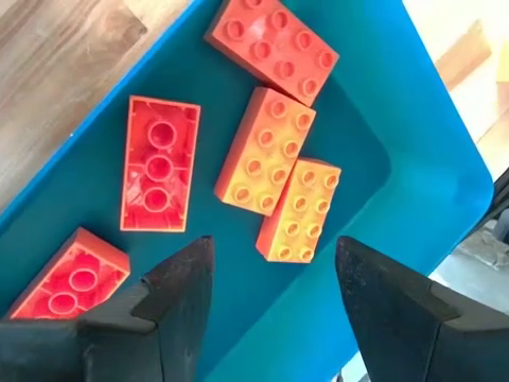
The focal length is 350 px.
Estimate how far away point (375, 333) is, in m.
0.080
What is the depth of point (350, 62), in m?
0.189
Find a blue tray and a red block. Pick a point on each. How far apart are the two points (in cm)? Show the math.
Blue tray: pixel (389, 133), depth ≈ 22.4 cm
Red block: pixel (163, 120), depth ≈ 15.9 cm
Gap across the image ≈ 13.1 cm
Depth gap = 22.4 − 15.9 = 6.5 cm
Total distance = √(gap across the image² + depth gap²) = √(13.1² + 6.5²) = 14.6 cm
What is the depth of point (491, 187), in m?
0.186
